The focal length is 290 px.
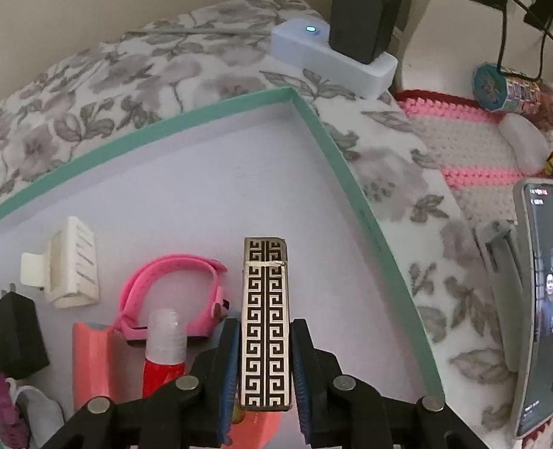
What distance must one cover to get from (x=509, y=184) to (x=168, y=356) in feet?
0.96

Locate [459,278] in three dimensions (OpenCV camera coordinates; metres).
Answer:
(0.117, 0.031, 0.158)

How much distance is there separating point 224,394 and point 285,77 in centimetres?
24.1

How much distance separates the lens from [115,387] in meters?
0.12

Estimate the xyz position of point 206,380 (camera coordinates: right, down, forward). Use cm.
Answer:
(-2.1, 4.7, 7.8)

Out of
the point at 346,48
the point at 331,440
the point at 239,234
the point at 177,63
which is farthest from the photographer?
the point at 177,63

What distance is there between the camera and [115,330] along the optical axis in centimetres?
12.9

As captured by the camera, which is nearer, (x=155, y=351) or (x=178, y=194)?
(x=155, y=351)

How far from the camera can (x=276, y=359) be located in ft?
0.34

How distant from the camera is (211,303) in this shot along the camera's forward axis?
13.8 centimetres

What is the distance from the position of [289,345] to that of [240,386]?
0.97 inches

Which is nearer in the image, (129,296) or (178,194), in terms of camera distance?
(129,296)

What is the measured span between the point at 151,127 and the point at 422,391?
227mm

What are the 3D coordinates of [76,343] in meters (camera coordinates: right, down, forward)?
(-0.099, 0.057, 0.112)

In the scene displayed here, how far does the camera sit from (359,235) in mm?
164

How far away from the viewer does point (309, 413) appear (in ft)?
0.22

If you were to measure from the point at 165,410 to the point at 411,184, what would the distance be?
0.19 metres

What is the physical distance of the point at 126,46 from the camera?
11.04 inches

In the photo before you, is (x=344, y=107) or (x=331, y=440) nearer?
(x=331, y=440)

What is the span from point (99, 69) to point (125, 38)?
7.2 cm

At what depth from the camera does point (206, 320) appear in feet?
0.44

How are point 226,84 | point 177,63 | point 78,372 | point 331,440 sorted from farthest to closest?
point 177,63, point 226,84, point 78,372, point 331,440

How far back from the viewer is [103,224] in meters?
0.17
